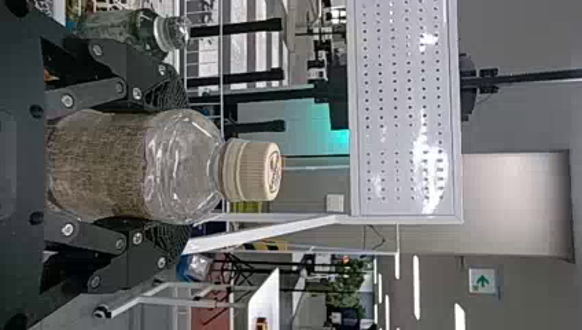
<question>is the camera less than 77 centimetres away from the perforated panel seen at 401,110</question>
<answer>Yes.</answer>
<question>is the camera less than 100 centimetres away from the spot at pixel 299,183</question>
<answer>No.</answer>
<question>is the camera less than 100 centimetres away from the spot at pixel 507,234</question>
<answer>No.</answer>
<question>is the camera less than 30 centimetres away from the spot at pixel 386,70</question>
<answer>No.</answer>
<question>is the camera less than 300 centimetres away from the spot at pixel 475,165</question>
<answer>Yes.</answer>
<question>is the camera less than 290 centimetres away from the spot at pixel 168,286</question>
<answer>Yes.</answer>
